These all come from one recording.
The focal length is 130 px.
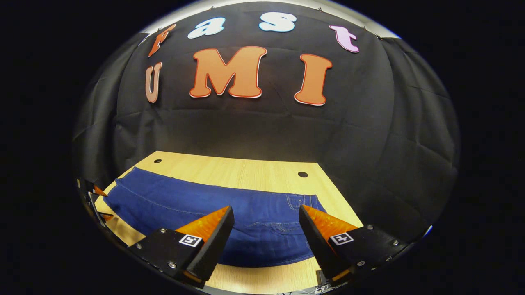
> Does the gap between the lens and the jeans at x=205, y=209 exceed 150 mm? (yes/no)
Yes.
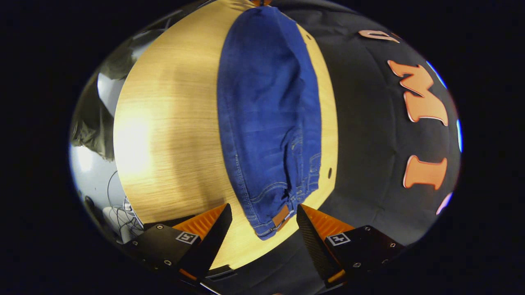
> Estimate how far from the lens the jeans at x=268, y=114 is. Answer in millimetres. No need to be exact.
192 mm.
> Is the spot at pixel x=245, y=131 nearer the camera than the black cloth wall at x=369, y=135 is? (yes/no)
Yes.
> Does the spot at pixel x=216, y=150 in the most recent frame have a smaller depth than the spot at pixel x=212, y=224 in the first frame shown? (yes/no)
No.
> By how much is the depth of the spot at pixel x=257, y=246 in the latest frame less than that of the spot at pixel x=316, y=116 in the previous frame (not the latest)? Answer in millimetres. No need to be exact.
347 mm.
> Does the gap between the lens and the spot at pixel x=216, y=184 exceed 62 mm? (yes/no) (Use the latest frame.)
Yes.
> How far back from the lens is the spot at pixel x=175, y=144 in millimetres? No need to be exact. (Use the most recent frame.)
114 mm.
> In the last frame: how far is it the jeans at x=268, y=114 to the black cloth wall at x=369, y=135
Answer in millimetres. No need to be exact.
502 mm.
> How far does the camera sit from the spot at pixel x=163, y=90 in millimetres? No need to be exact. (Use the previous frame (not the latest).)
470 mm.
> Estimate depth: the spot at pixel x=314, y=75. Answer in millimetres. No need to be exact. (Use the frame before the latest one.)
465 mm.
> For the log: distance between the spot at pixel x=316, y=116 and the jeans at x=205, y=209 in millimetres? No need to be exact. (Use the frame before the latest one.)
609 mm.
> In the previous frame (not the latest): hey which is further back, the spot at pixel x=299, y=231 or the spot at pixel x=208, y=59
The spot at pixel x=208, y=59.
